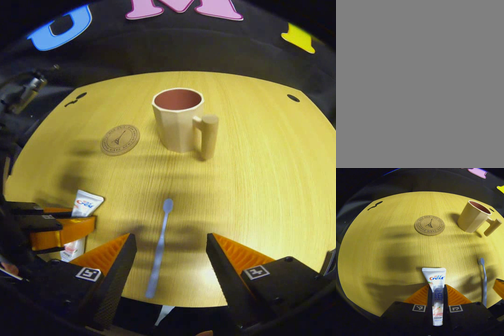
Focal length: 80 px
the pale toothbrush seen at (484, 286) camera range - 12.0 centimeters
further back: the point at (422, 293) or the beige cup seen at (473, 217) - the beige cup seen at (473, 217)
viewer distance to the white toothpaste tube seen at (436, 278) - 12.1 centimeters
